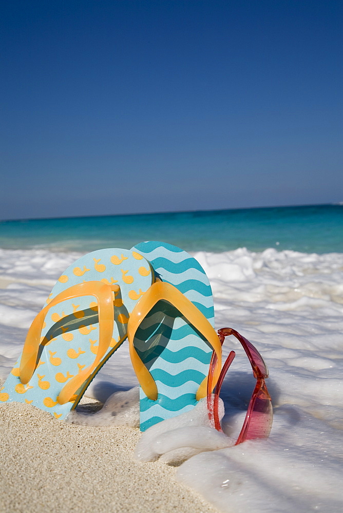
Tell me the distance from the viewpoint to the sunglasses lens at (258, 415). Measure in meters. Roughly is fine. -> 0.67
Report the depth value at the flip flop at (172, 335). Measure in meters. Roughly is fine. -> 0.74
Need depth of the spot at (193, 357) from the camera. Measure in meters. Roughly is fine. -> 0.73
